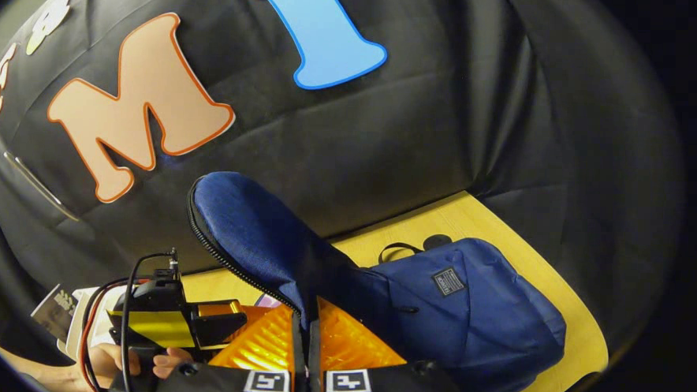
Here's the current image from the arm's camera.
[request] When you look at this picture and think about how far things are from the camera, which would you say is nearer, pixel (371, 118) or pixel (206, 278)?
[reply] I'd say pixel (371, 118).
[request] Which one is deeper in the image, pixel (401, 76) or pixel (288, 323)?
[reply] Pixel (401, 76) is more distant.
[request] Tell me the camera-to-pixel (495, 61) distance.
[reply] Pixel (495, 61) sits about 0.397 m away.
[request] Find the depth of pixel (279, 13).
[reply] The depth is 0.304 m.
